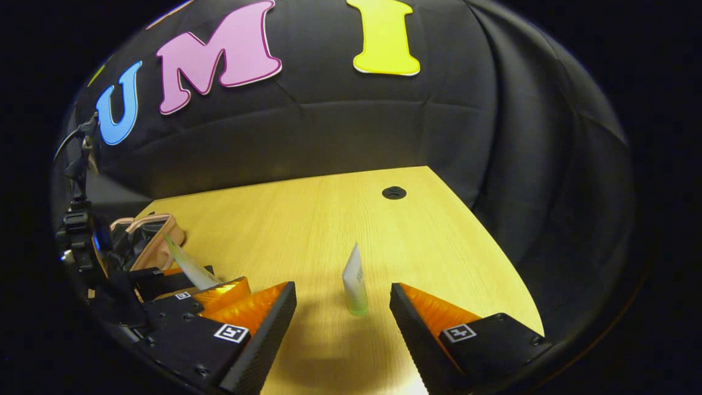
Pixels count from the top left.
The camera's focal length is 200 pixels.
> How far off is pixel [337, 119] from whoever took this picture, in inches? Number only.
16.8
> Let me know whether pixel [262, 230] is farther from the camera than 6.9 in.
yes
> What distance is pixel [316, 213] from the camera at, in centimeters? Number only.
40.1
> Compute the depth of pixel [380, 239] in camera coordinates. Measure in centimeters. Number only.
31.9
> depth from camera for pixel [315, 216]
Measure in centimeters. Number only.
39.3
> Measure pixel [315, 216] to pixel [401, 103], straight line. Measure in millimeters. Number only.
359
